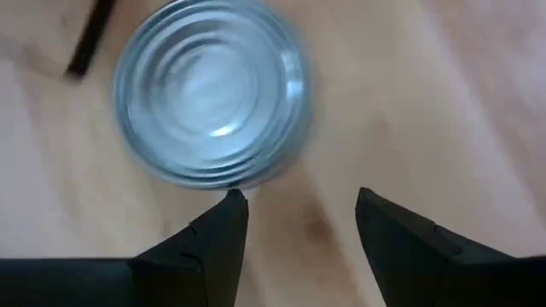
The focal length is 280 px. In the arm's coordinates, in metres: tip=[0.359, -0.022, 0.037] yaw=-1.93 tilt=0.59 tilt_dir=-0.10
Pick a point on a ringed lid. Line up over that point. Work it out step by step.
Ringed lid: at (209, 94)
Going straight down, the gripper lands at: (305, 206)
Gap right in the image ≈ -0.044 m
Gap up in the image ≈ 0.054 m
Image right, in the arm's axes = (cos(yaw), sin(yaw)) = (cos(-1.93), sin(-1.93)) = (-0.352, -0.936)
Image up, in the arm's axes = (-sin(yaw), cos(yaw)) = (0.936, -0.352)
Move = gap right × image right + gap up × image up = -0.044 × (-0.352, -0.936) + 0.054 × (0.936, -0.352) = (0.066, 0.022) m
New position = tip + move = (0.359, -0.022) + (0.066, 0.022) = (0.425, 0.000) m
Distance to move = √(0.066² + 0.022²) = 0.070 m
Lined up already (within 0.02 m)? 0.070 ≥ 0.02, so no
